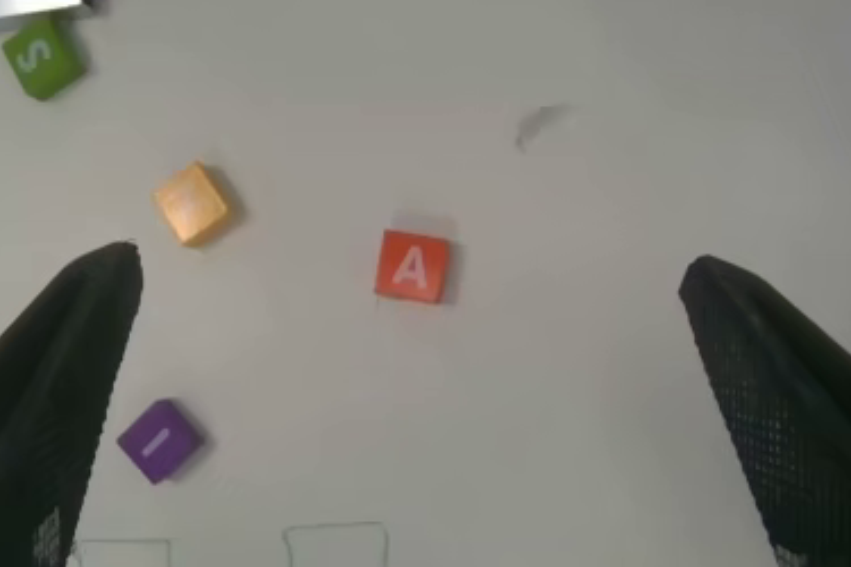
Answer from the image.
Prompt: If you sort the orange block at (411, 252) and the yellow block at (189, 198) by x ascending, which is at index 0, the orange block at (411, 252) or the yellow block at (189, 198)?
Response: The yellow block.

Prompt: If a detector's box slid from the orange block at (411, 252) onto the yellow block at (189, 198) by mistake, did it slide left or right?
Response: Left.

